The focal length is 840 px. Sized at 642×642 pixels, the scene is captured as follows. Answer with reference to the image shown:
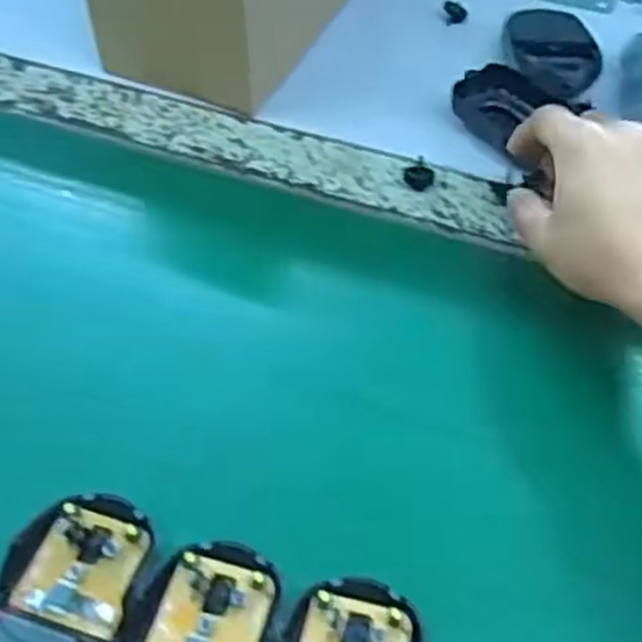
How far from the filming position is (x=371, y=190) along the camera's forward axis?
50.6 centimetres

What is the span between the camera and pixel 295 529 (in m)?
0.38

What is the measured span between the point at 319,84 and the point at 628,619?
1.256 ft

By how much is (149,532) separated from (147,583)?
2.5cm

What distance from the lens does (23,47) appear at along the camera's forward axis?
1.980 feet

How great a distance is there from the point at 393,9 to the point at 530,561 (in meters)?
0.43

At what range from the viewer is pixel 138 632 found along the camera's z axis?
348mm

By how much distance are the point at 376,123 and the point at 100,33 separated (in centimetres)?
18.9

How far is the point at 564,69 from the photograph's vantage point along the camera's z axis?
21.32 inches

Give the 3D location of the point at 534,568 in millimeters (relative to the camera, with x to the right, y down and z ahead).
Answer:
(93, 107, 362)

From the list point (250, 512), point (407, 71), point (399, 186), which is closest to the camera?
point (250, 512)

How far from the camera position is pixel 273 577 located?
35.9cm

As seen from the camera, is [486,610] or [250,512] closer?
[486,610]

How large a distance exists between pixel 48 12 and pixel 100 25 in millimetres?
99

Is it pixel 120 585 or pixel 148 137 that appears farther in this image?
pixel 148 137

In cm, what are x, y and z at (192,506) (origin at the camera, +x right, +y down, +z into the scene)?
(-5.8, 8.5, 39.4)

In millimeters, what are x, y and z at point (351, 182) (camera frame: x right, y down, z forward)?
(19, -84, 510)

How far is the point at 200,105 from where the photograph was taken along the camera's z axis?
556mm

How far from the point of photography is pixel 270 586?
357 mm

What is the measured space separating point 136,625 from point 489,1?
509 mm

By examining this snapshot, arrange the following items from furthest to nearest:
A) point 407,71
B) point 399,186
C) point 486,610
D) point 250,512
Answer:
point 407,71 > point 399,186 > point 250,512 > point 486,610

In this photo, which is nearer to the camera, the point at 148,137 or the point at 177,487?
the point at 177,487

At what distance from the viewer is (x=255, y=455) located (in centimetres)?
41.9
